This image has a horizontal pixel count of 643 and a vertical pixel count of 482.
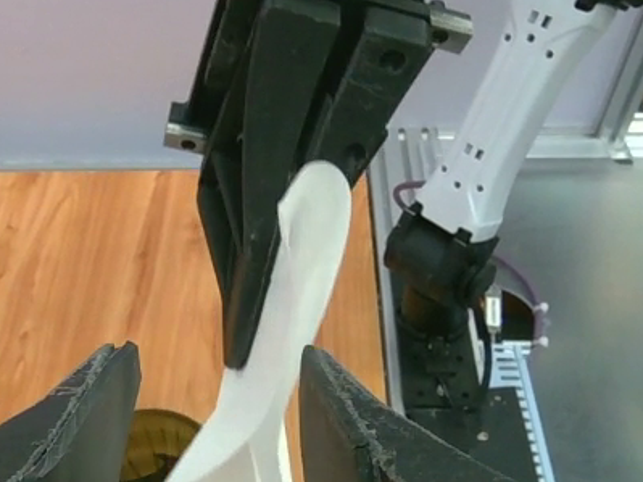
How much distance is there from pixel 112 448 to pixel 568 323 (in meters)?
0.672

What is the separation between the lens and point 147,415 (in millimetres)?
447

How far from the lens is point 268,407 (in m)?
0.203

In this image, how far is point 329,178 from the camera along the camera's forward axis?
0.606ft

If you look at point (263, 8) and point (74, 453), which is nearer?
point (74, 453)

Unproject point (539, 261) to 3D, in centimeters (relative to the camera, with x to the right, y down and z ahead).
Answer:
(22.8, 2.4, 78.5)

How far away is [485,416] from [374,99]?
49.3 cm

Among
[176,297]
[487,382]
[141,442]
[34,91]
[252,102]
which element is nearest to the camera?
[252,102]

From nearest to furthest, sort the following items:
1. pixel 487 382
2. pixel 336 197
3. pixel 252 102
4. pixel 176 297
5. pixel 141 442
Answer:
pixel 336 197 → pixel 252 102 → pixel 141 442 → pixel 487 382 → pixel 176 297

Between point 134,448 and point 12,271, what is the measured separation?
1.272 feet

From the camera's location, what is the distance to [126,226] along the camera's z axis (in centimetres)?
80.7

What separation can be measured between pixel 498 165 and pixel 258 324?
380mm

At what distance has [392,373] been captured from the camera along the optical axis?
2.230 feet

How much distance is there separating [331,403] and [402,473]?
1.09 inches

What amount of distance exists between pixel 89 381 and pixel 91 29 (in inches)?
31.04

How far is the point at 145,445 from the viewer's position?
0.457 m

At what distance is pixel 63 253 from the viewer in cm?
77.3

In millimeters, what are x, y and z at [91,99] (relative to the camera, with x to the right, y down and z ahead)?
(-299, -184, 880)

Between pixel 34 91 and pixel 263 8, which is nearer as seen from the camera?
pixel 263 8

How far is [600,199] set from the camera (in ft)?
2.823

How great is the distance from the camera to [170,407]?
64.4 centimetres

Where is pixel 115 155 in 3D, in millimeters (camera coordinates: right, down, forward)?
(-286, -119, 942)

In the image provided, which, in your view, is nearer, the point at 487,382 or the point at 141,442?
the point at 141,442
